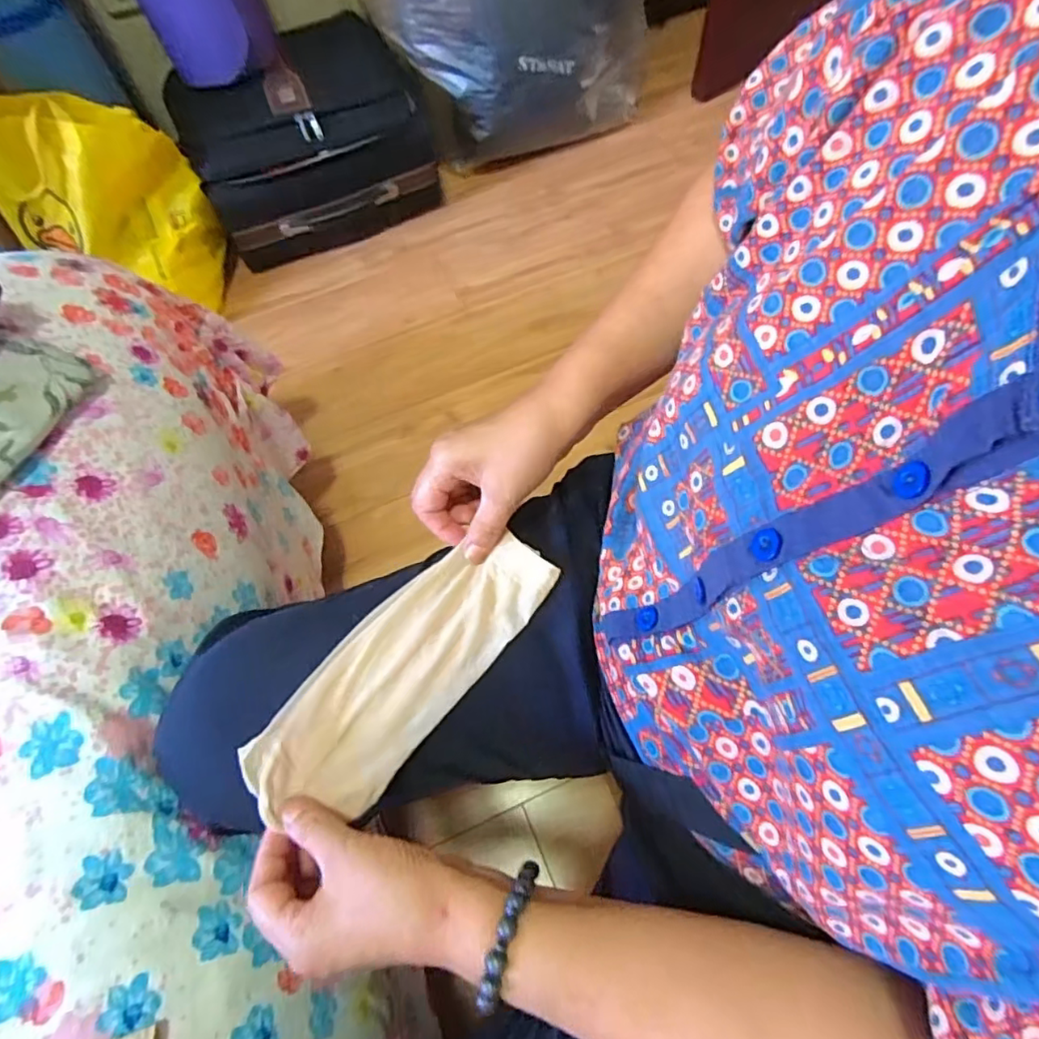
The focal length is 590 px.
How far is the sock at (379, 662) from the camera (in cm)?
36.3
